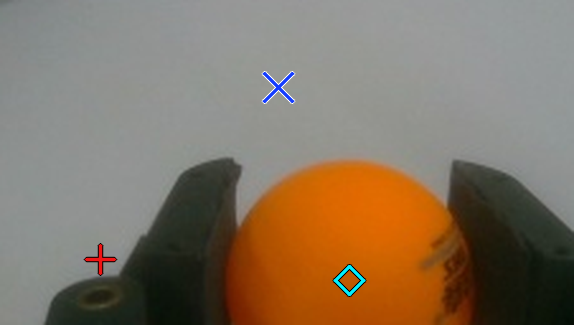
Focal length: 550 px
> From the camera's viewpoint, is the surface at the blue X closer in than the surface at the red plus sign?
no
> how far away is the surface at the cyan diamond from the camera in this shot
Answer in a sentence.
Looking through the camera, the surface at the cyan diamond is about 7.5cm away.
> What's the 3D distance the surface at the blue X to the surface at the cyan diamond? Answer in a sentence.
Measured point to point, the surface at the blue X and the surface at the cyan diamond are 16.4cm apart.
